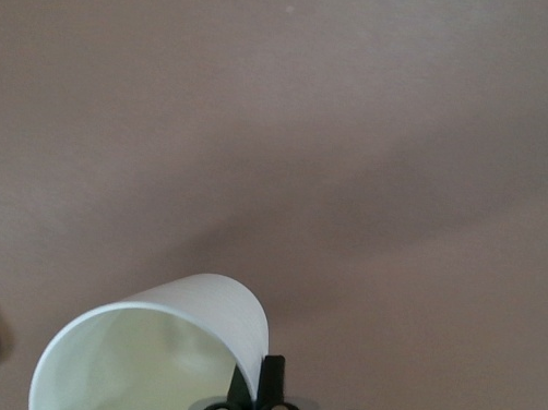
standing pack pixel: No standing pack in this image.
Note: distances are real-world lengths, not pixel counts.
distance from the point at column 210, row 58 to the point at column 71, row 89: 10.1 centimetres.
cup visible: Yes.
